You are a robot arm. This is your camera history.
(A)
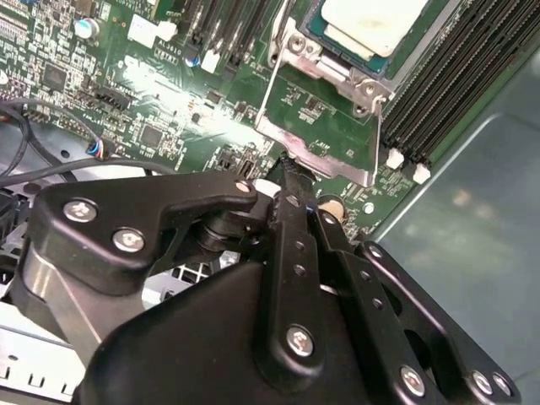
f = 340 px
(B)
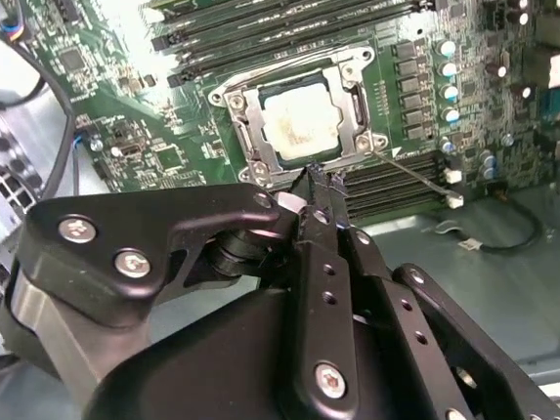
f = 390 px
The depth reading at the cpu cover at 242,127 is 0.244 m.
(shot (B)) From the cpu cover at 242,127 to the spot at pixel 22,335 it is 0.185 m.
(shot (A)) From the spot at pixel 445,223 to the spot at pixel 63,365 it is 0.230 m.
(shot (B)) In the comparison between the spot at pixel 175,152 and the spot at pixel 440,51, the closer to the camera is the spot at pixel 440,51.
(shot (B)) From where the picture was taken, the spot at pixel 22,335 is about 0.077 m away.
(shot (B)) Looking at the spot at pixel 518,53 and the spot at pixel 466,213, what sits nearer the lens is the spot at pixel 518,53.
